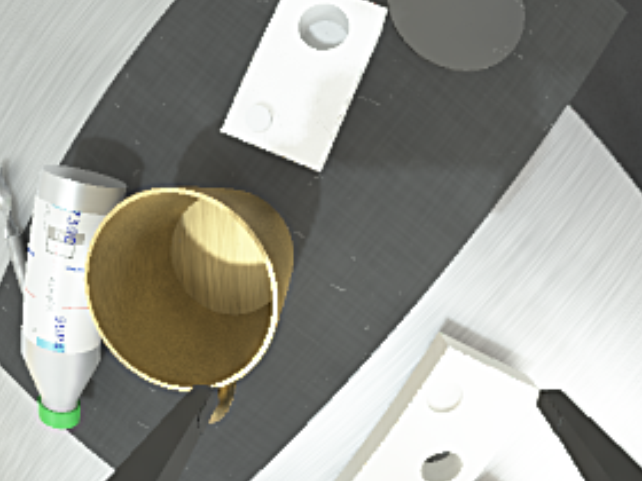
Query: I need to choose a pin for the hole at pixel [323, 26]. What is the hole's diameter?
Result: Approx. 0.025 meters
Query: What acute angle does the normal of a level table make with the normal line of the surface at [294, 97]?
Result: Approx. 0 degrees
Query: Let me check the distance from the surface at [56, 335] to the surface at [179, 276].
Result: Approx. 0.083 meters
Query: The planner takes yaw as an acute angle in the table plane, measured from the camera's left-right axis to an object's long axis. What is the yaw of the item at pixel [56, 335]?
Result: Approx. 74 degrees
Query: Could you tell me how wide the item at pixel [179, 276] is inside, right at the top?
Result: Approx. 0.079 meters
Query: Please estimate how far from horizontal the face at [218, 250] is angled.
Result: Approx. 0 degrees
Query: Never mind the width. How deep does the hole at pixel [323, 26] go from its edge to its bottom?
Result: Approx. 0.026 meters
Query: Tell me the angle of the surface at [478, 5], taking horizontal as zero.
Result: Approx. 0 degrees
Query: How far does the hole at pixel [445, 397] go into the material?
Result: Approx. 0.005 meters
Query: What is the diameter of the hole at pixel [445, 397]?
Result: Approx. 0.022 meters
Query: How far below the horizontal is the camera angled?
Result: Approx. 81 degrees
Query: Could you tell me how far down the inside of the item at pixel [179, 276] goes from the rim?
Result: Approx. 0.088 meters
